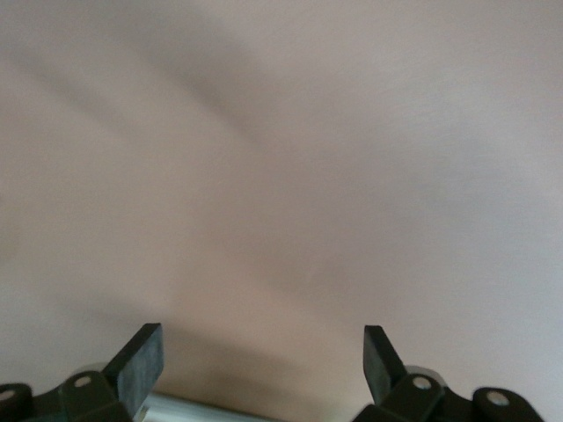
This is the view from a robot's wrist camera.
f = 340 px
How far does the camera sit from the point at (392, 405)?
9.5 cm

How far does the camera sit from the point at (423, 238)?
32.3 cm

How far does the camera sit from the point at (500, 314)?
37.5 cm

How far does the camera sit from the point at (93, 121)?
27.1 cm

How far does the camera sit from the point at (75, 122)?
27.2 cm

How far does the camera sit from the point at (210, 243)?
33.3 cm

